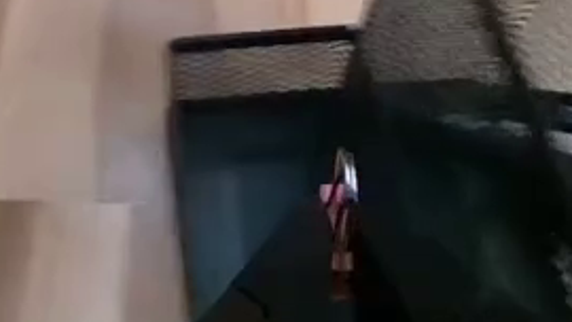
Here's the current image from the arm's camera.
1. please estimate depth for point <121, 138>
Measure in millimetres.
~202mm
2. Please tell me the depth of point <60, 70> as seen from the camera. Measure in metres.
~0.209m
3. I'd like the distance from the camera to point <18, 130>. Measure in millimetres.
~199mm
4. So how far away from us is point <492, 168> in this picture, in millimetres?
~118mm
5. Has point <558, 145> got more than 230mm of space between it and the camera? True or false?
false
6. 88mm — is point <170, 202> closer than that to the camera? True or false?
false
